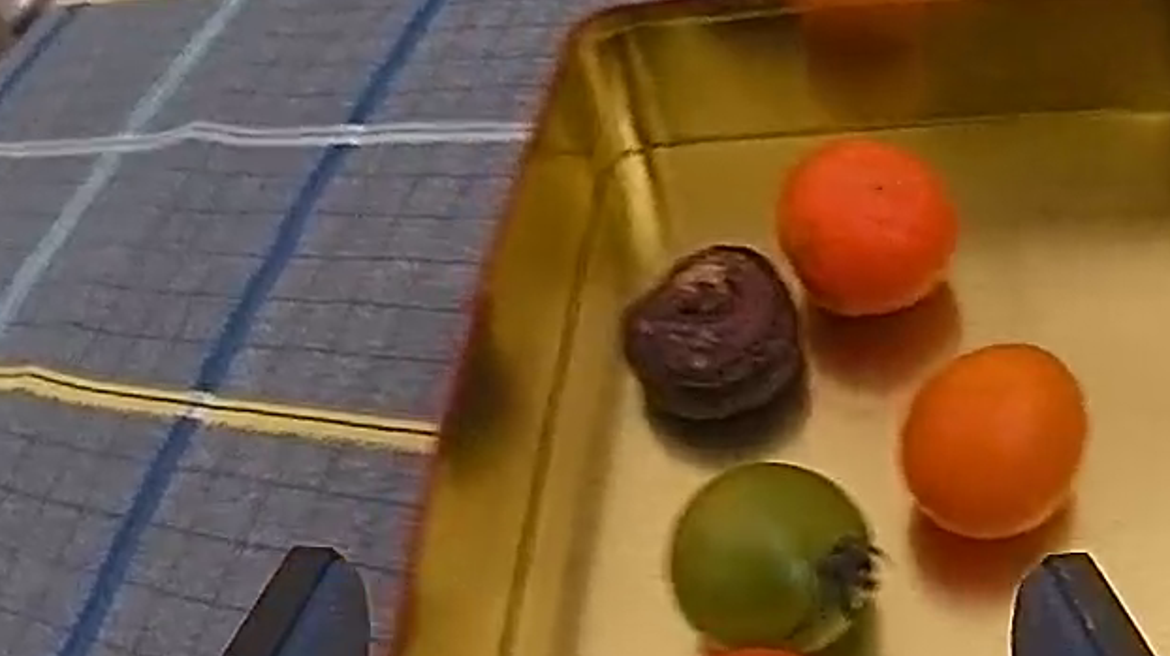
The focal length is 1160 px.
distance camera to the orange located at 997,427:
20 centimeters
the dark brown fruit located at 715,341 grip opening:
4 centimeters
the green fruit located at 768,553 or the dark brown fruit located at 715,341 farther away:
The dark brown fruit
